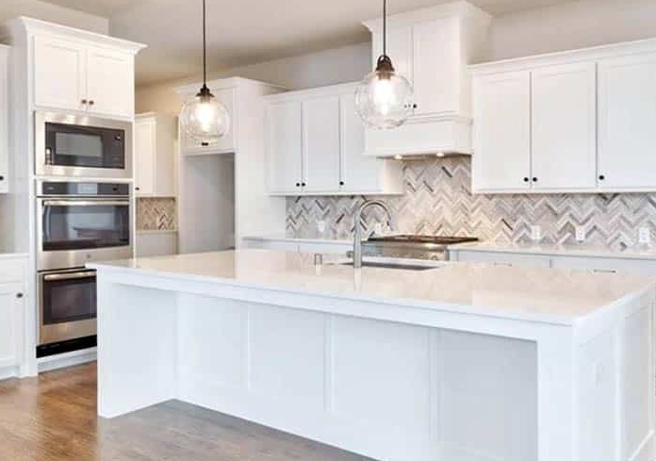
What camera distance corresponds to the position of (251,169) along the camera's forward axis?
6349mm

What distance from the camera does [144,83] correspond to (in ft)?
26.9

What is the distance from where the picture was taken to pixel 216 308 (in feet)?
11.9

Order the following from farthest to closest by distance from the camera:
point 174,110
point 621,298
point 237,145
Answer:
point 174,110, point 237,145, point 621,298

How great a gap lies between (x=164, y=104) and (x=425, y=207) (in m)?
4.08

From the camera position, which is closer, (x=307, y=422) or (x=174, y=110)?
(x=307, y=422)

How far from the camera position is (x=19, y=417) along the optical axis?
3620 mm

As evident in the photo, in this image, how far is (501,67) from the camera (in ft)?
16.1

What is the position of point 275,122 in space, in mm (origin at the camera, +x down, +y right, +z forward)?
(-1094, -529, 6399)

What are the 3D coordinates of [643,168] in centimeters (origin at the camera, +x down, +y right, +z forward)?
(-43, 216, 439)

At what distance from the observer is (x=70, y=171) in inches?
184

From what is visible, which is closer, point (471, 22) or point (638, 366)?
point (638, 366)

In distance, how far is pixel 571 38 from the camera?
197 inches

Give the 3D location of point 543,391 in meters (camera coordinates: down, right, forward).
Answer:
(0.51, 0.68, 2.00)

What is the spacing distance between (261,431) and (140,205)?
523 cm

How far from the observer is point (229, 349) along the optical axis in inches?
140

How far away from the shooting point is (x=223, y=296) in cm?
289

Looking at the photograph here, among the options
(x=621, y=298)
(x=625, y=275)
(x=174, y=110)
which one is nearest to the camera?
(x=621, y=298)

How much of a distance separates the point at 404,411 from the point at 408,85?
152 centimetres

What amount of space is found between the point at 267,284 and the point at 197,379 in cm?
140

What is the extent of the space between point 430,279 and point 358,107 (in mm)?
918

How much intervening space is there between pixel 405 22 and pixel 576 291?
345 centimetres

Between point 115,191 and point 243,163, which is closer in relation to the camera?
point 115,191
